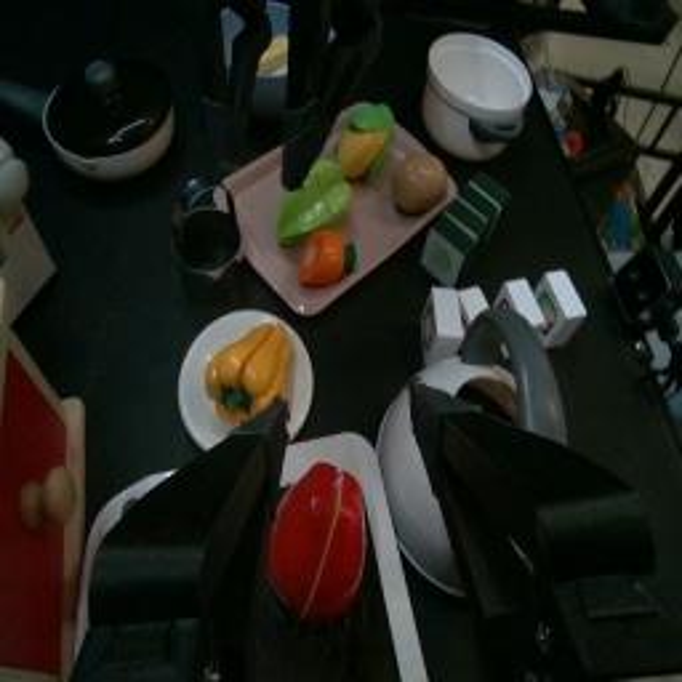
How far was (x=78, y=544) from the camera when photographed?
23.9 centimetres

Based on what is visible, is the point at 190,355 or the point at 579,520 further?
the point at 190,355

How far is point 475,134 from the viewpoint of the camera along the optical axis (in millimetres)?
403

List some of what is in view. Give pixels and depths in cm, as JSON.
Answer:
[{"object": "plate", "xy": [195, 382], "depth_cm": 29.0}, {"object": "dark knife holder", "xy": [206, 233], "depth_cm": 31.8}]

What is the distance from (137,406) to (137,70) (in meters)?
0.24

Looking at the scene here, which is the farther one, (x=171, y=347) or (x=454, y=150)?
(x=454, y=150)

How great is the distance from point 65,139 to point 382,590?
360 millimetres

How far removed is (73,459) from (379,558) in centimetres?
19.5

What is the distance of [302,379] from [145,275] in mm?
146

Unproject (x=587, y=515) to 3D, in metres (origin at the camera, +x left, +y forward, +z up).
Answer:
(-0.043, 0.072, -0.022)

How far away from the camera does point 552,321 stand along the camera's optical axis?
1.094 ft

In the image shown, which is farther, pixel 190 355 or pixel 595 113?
pixel 595 113

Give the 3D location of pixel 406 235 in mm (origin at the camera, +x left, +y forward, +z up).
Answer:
(-56, 369, 72)

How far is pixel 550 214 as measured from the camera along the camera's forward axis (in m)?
0.41

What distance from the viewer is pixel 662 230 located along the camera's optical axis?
1.31 m

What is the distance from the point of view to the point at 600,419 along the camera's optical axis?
0.32 meters

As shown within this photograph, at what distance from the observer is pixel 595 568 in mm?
71

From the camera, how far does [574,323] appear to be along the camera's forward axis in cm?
32.9
